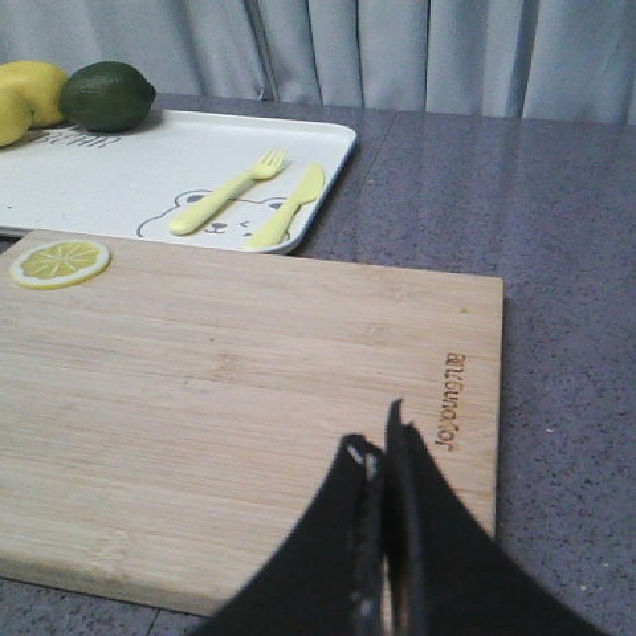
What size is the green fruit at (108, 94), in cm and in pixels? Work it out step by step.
Physical span ≈ 7.4 cm
Edges: (90, 131), (124, 63)
Apparent span = √((124 - 90)² + (131 - 63)²) = 76 px
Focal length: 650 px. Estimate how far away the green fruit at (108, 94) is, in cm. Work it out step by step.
Depth = focal length × physical span / apparent span = 650 × 7.4 / 76 = 63.3 cm
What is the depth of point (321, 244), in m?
0.49
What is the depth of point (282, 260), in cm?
43.4
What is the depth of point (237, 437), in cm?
30.2
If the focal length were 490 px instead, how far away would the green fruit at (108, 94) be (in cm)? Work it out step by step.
Depth = focal length × physical span / apparent span = 490 × 7.4 / 76 = 47.7 cm
